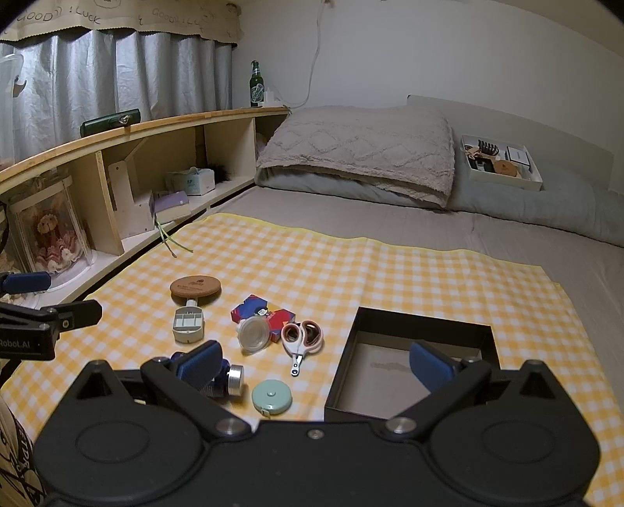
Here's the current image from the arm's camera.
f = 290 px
Depth reading at point x=344, y=63, in m? Answer in JSON.

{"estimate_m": 1.06}

By how much does the camera's distance to point x=142, y=218 exceed its distance to point x=556, y=316, in m? Answer in JSON.

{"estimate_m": 0.23}

Need depth of point x=315, y=472 from the camera. Answer in m. Answer in JSON.

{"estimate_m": 0.05}

Which of these two is further from the camera: point x=347, y=32, point x=479, y=230? Answer in JSON.

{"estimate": "point x=347, y=32"}

what is distance of point x=428, y=314 to the camera
Answer in m. Answer in JSON.

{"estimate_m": 0.46}

I need the actual distance from point x=344, y=63 to point x=479, y=230, not the on-screen one. Answer in m. Answer in JSON.

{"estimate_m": 0.93}

